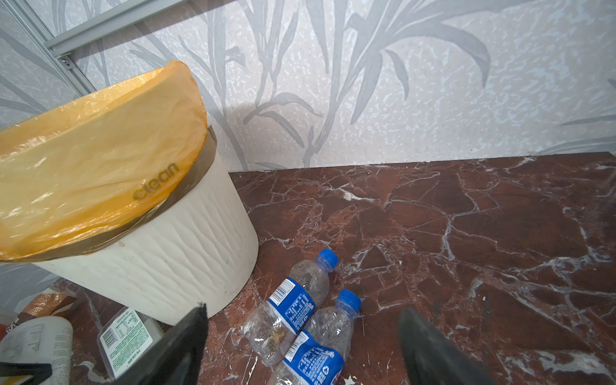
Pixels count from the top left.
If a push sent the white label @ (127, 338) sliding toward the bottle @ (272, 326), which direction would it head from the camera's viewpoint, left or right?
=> right
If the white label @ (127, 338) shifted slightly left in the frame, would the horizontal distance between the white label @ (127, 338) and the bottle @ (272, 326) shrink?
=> no
